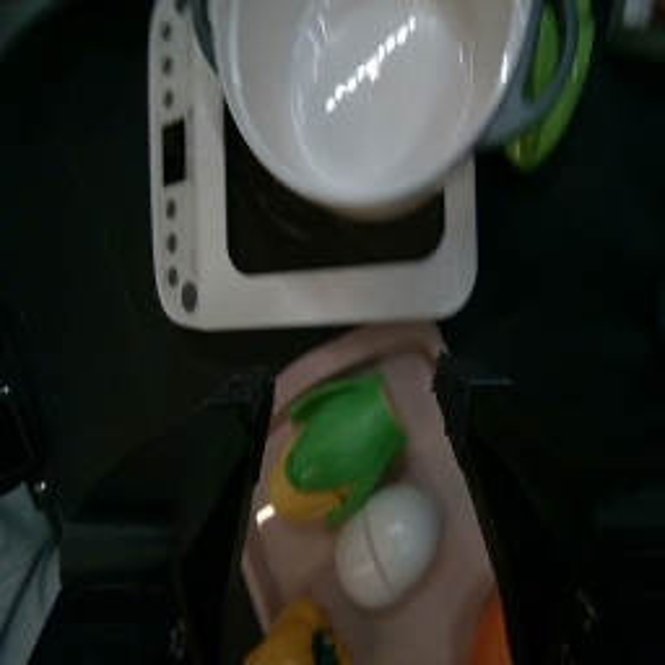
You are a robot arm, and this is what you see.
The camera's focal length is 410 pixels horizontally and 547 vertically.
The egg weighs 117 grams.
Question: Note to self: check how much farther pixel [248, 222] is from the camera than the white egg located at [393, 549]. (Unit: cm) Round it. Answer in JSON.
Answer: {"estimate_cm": 4}

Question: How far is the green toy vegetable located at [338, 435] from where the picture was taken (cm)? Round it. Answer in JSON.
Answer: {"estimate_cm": 19}

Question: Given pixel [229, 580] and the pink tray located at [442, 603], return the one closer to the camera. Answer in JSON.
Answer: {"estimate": "pixel [229, 580]"}

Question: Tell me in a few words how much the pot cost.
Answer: Can't tell from the photo.

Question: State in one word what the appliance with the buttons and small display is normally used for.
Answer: Cooking

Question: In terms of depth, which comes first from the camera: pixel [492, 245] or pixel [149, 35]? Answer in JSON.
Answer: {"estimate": "pixel [492, 245]"}

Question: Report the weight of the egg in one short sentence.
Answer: The egg weighs 117 grams.

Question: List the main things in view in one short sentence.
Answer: There is a pot on a white-framed cooktop, a pink tray holding a toy corn, a white egg and other toy food, and a green object behind the pot.

